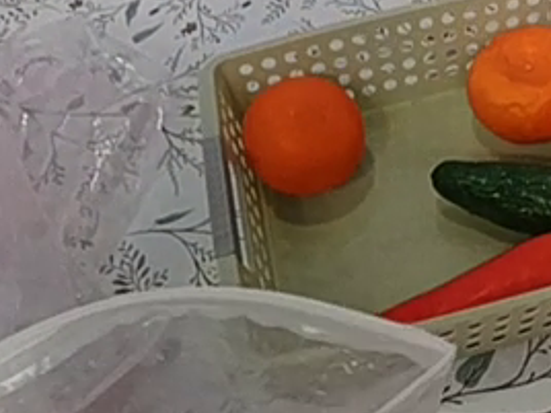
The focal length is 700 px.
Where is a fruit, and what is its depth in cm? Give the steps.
Position in the image: (305, 132)
Edge pixels: (297, 78), (310, 196)
Apparent size = √((310 − 297)² + (196 − 78)²) = 119 px
Real size ≈ 7.3 cm
Depth = focal length × real size / apparent size = 700 × 7.3 / 119 = 42.9 cm
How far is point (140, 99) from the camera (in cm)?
54.5
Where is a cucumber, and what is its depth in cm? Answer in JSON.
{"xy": [523, 198], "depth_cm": 38.6}
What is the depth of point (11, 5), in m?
0.668
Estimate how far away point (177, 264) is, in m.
0.461
